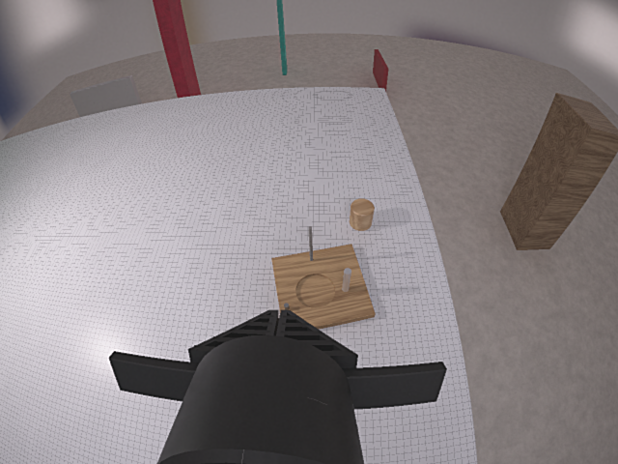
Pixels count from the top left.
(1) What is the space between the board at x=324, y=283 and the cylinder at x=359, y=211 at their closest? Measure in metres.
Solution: Roughly 0.032 m
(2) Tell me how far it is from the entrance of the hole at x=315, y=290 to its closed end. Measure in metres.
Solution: Roughly 0.004 m
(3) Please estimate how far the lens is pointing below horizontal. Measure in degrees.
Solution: Roughly 51 deg
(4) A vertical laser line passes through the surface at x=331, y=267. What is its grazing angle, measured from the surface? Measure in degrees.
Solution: Roughly 90 deg
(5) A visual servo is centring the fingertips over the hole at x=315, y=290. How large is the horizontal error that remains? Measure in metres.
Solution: Roughly 0.129 m
